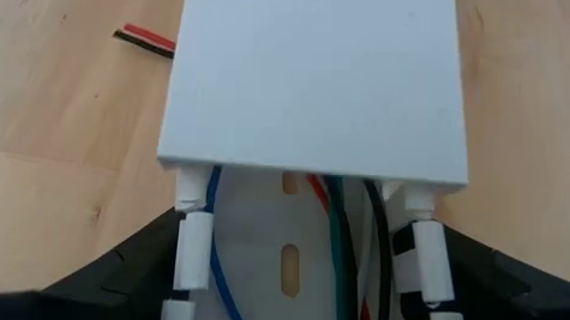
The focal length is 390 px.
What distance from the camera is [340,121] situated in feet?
0.253

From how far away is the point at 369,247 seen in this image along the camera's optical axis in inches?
4.30

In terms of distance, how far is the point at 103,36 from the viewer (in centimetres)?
11.0

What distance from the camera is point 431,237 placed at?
0.265 feet

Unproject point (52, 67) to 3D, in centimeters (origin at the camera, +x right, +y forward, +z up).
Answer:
(-6.6, 10.5, 2.6)

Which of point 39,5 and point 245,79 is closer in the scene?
point 245,79

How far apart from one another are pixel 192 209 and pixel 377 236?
0.175ft

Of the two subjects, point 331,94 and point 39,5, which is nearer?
point 331,94

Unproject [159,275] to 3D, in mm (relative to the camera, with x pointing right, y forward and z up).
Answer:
(-23, 70, -21)

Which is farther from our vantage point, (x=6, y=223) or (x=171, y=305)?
(x=6, y=223)

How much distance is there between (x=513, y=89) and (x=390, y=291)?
68 mm

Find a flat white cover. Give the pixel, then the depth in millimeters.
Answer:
[315, 55], 80 millimeters

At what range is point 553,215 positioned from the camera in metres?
0.104

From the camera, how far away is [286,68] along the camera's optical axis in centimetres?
7.9

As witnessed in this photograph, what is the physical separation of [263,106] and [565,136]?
0.289 feet

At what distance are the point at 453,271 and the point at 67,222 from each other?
0.288ft

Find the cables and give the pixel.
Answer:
(339, 252)

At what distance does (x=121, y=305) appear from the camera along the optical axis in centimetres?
5.5

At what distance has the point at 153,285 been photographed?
6.6cm
